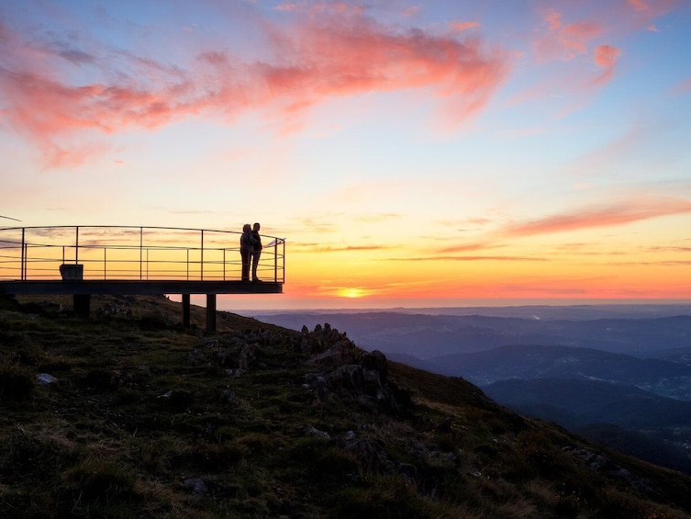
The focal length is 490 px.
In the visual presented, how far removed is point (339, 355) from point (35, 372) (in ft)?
30.0

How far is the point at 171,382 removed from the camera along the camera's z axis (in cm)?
1352

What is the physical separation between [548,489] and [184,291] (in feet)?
60.3

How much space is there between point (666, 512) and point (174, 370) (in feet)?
51.8

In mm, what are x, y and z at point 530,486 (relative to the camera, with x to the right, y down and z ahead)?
(4592, 5626, 12158)

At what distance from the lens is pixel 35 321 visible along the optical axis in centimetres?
1955

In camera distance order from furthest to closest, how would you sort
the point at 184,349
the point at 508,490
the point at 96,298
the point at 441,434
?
1. the point at 96,298
2. the point at 184,349
3. the point at 441,434
4. the point at 508,490

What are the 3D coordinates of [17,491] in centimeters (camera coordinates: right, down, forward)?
(-460, 326, 692)

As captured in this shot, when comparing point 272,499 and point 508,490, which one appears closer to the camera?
point 272,499

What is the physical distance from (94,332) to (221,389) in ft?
30.7

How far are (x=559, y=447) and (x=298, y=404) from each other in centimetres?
1227

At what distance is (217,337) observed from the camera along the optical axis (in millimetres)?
20840

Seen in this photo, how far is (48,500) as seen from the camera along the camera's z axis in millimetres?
6868

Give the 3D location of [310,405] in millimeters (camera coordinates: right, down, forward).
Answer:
(-961, 4023, 13526)

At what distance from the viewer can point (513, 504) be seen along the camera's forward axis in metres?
10.5

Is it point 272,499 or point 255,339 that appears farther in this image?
point 255,339

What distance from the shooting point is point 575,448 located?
21.4 m

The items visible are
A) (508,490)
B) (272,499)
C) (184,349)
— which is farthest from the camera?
(184,349)

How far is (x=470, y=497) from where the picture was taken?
33.7 ft

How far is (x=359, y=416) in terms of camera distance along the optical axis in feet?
44.9

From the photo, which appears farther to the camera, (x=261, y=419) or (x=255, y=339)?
(x=255, y=339)

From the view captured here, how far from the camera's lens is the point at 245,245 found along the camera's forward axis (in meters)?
26.0

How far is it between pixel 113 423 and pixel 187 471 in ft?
8.39
